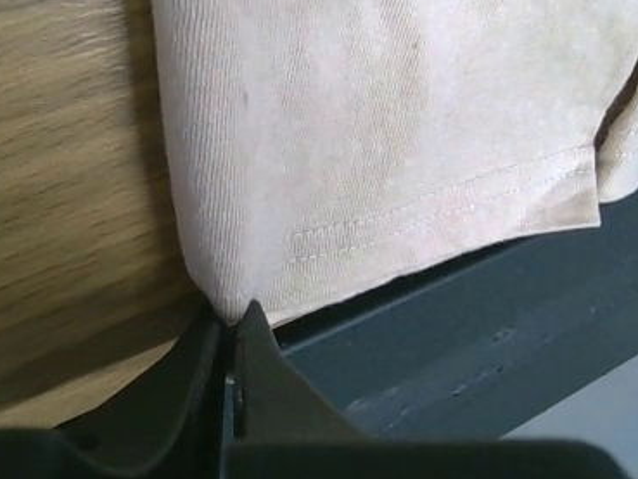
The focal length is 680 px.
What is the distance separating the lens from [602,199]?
205 millimetres

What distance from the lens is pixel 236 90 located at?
0.369 feet

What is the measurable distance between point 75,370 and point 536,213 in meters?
0.127

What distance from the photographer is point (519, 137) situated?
6.74 inches

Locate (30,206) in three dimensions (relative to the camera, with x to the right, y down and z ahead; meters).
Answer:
(-0.048, -0.005, 0.108)

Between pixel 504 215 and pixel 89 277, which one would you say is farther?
pixel 504 215

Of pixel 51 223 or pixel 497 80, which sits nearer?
pixel 51 223

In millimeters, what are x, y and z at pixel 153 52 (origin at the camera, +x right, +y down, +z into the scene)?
(-26, -30, 105)

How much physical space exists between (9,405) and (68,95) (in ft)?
0.223

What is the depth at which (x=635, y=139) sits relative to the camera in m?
0.188

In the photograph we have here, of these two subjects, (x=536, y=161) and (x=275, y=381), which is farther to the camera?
(x=536, y=161)

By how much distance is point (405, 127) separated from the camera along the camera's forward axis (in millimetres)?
147

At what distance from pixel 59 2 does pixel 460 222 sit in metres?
0.116

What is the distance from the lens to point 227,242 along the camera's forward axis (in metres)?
0.129

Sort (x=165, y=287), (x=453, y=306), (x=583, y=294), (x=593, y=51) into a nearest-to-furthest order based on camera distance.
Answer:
(x=165, y=287), (x=593, y=51), (x=453, y=306), (x=583, y=294)

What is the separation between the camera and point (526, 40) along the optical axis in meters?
0.152

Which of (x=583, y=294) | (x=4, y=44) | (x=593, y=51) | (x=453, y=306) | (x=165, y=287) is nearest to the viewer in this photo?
(x=4, y=44)

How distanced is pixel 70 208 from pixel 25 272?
1.5cm

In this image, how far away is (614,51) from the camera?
16.8cm

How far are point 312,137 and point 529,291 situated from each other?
131 mm

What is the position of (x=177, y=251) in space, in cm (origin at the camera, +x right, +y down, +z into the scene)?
(-2.8, 0.2, 13.4)

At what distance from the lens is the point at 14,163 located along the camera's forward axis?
102mm

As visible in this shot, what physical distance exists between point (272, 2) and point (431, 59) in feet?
0.138
